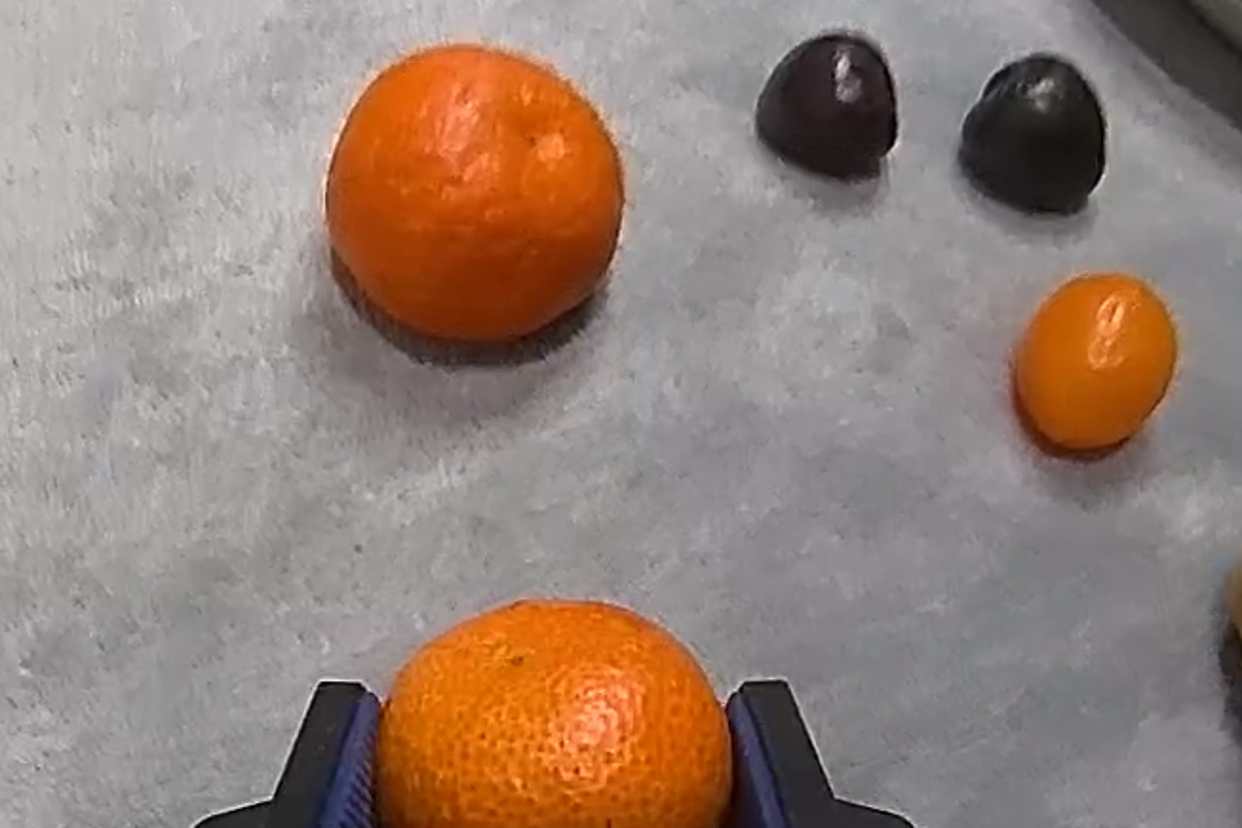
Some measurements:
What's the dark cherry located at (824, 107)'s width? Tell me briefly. Maybe 2.3 centimeters.
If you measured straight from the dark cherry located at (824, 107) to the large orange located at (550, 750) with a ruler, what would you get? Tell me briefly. 11.7 centimeters
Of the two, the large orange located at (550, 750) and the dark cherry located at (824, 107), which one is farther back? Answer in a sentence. The dark cherry is more distant.
